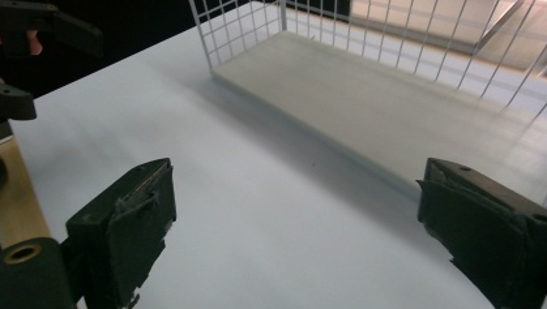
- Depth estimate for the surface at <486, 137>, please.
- 26.9 centimetres
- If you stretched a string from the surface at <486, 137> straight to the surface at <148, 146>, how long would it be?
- 36.1 centimetres
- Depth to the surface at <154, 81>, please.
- 44.2 centimetres
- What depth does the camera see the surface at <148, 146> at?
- 34.0 centimetres
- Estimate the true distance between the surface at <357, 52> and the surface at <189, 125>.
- 25.8 centimetres
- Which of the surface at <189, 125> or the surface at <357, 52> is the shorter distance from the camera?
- the surface at <189, 125>
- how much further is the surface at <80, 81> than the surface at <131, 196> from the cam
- 40.2 centimetres
